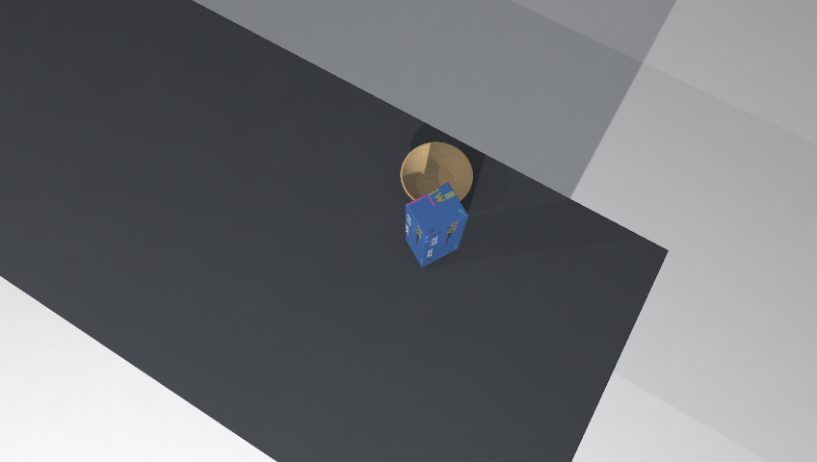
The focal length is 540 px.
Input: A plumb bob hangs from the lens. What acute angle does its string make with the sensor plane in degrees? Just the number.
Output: 72
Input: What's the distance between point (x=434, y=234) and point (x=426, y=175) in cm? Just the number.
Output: 20
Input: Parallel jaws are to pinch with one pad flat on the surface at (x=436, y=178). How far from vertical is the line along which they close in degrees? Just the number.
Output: 0
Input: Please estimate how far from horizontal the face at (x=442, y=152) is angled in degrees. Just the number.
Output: 58
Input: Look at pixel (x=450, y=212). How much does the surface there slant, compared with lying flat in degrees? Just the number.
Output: 0
